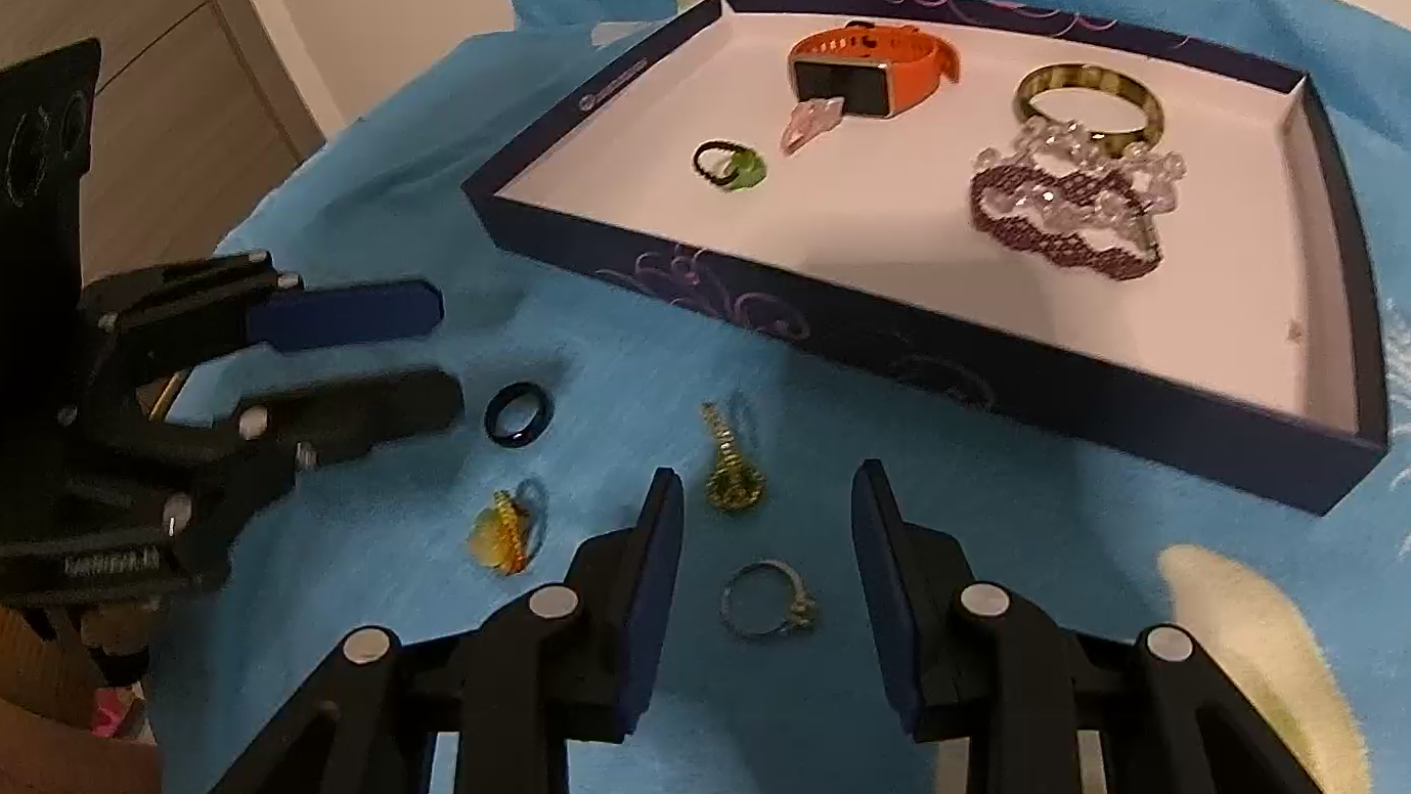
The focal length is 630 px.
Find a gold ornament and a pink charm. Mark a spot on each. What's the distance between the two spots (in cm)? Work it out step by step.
Gold ornament: pixel (730, 473), depth ≈ 14.8 cm
Pink charm: pixel (811, 125), depth ≈ 23.6 cm
Gap in the image plane ≈ 11.7 cm
Depth gap = 23.6 - 14.8 = 8.8 cm
Distance = √(gap in the image plane² + depth gap²) = √(11.7² + 8.8²) = 14.6 cm
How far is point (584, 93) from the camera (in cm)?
25.8
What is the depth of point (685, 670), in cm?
12.1
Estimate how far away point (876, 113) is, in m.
0.24
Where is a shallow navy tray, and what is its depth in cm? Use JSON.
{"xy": [965, 376], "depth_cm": 14.0}
